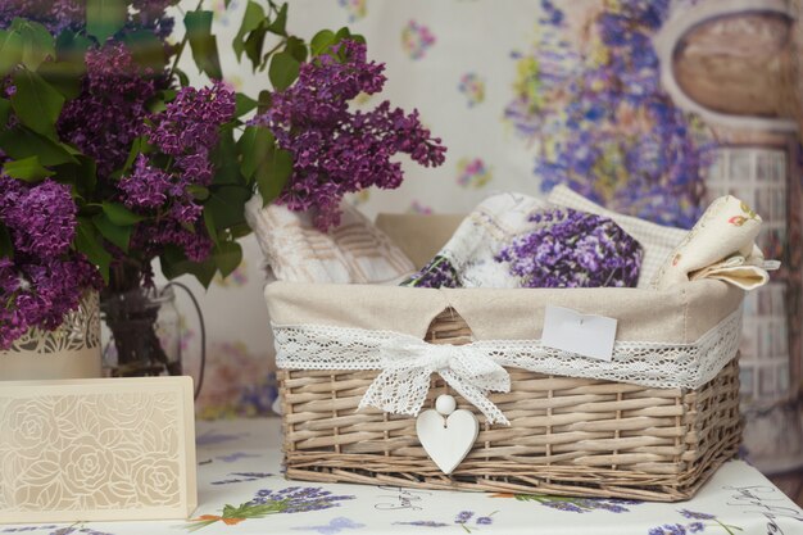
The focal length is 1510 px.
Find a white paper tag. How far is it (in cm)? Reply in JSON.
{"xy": [579, 332], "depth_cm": 117.0}
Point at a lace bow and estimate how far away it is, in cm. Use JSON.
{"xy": [429, 361], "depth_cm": 120.2}
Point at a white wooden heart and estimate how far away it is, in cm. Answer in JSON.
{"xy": [447, 436], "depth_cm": 121.8}
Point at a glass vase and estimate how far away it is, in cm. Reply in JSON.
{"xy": [141, 332], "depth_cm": 140.1}
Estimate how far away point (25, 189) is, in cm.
117.5
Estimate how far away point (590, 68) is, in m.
1.59
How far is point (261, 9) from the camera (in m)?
1.38
